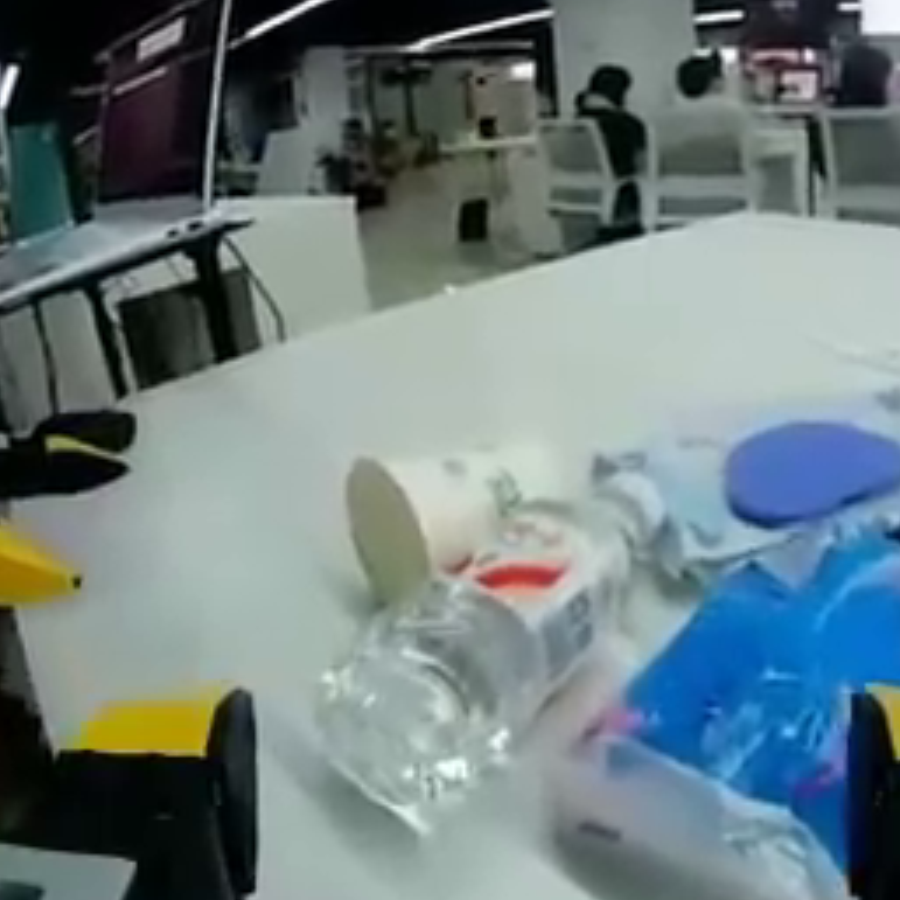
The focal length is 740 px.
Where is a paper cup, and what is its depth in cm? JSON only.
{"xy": [421, 513], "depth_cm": 27.7}
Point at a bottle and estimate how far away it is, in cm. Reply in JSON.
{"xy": [446, 681], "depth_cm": 21.3}
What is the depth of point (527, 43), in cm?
527.4
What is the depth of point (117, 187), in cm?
78.7
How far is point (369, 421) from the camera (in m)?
0.53
